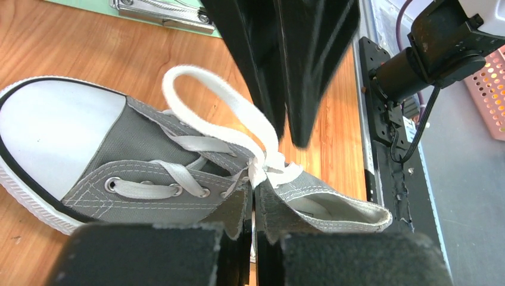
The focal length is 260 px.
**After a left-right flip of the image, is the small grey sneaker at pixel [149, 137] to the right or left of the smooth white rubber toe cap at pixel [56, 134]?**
Left.

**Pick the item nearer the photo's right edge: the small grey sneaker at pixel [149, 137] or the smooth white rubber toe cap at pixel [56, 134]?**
The small grey sneaker.

